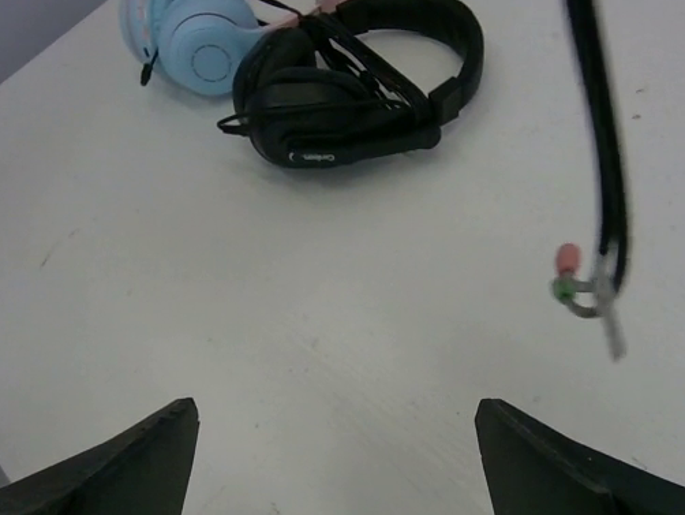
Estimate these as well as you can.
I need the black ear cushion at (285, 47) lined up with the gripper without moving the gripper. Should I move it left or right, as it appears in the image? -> right
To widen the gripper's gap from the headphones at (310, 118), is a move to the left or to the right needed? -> right
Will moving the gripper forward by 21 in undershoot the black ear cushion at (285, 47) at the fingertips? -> no
